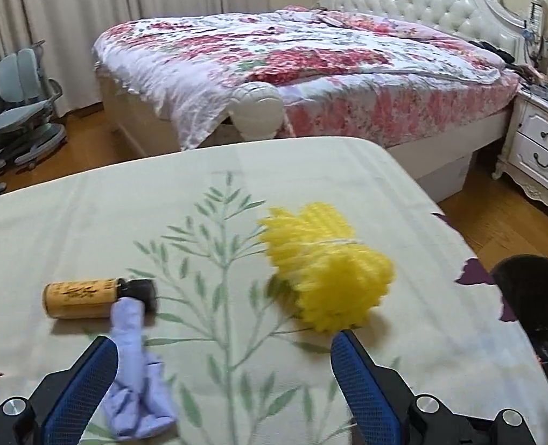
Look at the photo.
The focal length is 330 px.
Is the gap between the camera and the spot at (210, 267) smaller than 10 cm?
no
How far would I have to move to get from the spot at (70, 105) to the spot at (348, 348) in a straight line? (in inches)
115.3 in
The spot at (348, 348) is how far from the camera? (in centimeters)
10.2 cm
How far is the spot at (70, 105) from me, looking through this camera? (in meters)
2.257 m
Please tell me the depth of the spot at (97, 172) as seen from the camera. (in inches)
12.5 in
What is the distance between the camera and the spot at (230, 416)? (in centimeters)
13.6 cm
